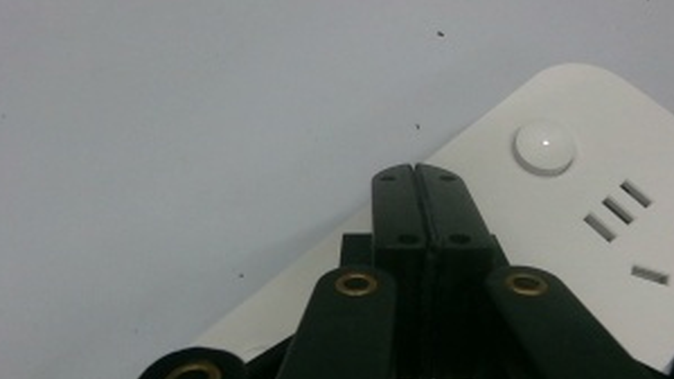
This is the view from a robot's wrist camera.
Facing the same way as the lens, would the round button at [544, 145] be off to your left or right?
right

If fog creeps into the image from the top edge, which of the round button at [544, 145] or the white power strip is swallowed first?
the round button

